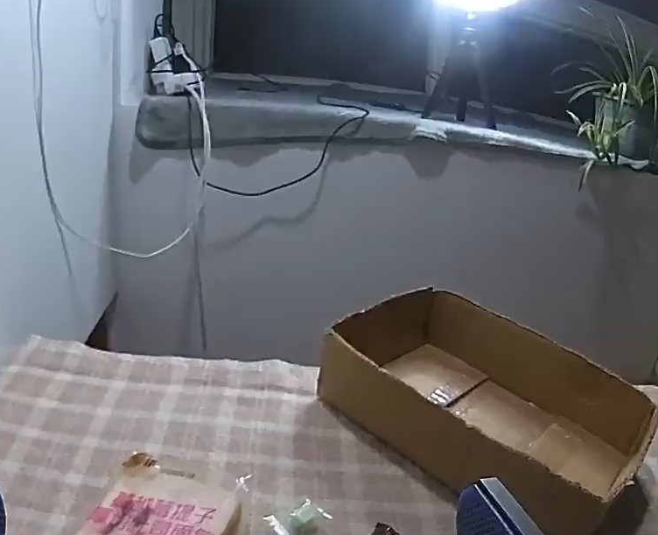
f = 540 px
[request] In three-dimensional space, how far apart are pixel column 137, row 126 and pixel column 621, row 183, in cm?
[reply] 83.5
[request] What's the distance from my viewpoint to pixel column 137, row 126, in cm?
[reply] 77.0
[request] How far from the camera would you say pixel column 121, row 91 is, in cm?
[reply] 76.4
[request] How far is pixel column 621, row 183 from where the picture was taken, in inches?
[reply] 34.6
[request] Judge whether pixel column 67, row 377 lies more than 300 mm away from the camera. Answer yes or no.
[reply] Yes
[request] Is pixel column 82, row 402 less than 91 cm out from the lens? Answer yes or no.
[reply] Yes
